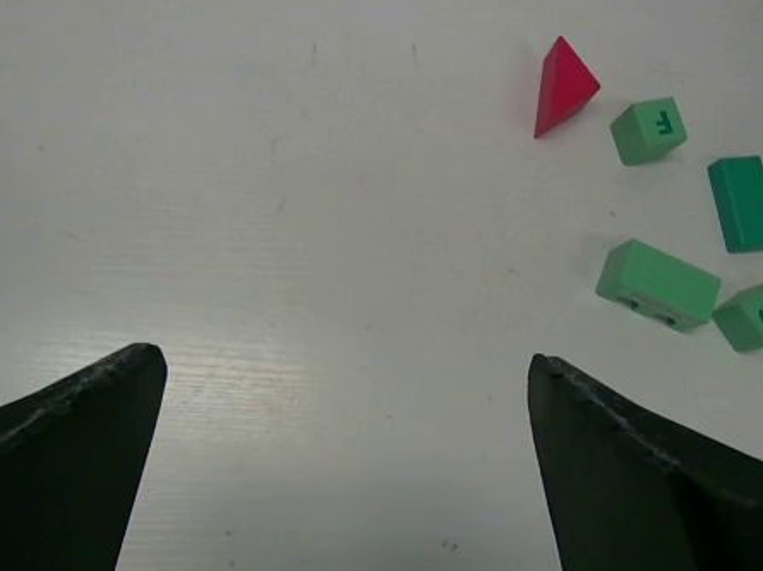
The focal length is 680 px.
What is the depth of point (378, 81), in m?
0.418
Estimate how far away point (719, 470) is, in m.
0.081
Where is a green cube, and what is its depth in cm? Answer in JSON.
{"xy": [648, 131], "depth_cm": 40.2}
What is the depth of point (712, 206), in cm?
43.1
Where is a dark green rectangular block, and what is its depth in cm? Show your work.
Location: (744, 203)
Edge pixels: (733, 159), (755, 250)
Size in pixels = √((755 - 733)² + (250 - 159)²) = 94 px
Actual size ≈ 6.0 cm
Depth = focal length · actual size / size in pixels = 680 · 6.0 / 94 = 43.4 cm
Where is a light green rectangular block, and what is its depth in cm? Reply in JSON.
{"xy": [657, 283], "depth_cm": 38.0}
